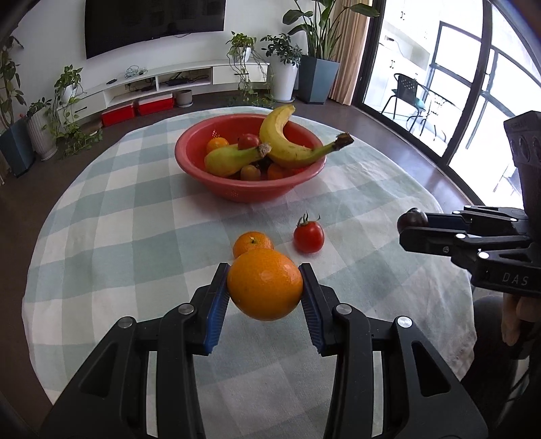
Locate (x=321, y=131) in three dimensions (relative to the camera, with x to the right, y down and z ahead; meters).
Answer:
(0.132, -0.196, 0.442)

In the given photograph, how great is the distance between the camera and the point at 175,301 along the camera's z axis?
0.17m

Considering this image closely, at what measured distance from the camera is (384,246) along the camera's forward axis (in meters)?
0.23

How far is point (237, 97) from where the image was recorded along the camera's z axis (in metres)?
1.90

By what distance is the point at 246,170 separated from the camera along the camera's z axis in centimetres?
27.6

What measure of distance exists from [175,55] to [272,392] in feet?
7.71

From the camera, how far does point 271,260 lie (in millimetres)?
106

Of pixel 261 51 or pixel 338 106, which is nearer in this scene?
pixel 261 51

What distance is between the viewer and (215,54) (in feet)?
5.29

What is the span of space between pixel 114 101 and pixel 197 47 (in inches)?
37.80

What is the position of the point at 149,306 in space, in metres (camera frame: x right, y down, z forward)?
(-0.109, 0.086, 0.165)

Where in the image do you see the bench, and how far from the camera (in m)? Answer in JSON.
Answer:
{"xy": [135, 236], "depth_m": 0.215}

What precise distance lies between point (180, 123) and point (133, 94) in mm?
1709

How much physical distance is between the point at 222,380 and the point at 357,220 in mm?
244

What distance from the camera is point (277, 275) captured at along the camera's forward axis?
3.96 inches

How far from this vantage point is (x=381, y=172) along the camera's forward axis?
1.167 feet

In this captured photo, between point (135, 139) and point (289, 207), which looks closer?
point (289, 207)

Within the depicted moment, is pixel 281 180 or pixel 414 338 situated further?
pixel 281 180
